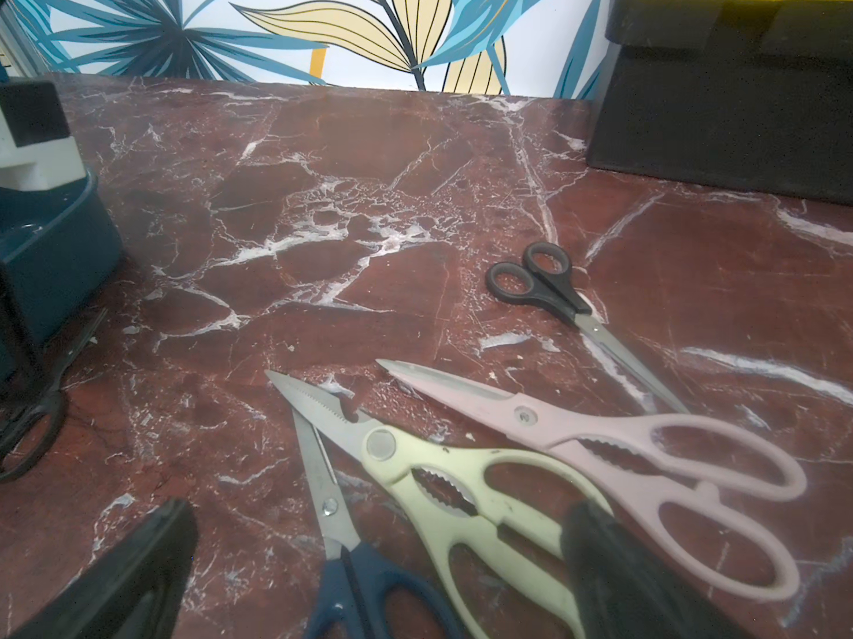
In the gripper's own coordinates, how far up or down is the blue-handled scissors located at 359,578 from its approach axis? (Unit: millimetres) down by 92 millimeters
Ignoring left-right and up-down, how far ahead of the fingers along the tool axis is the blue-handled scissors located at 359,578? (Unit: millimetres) 39 millimeters
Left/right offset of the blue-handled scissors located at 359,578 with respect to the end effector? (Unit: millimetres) left by 8 millimeters
